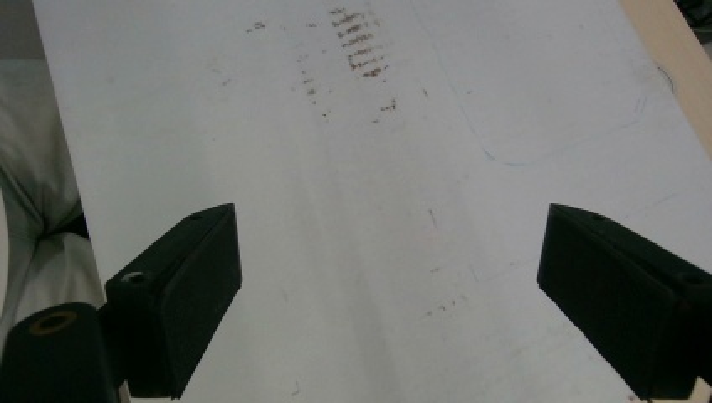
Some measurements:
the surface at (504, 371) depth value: 26 cm
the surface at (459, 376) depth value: 26 cm
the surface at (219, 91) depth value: 29 cm
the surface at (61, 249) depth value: 39 cm
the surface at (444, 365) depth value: 26 cm
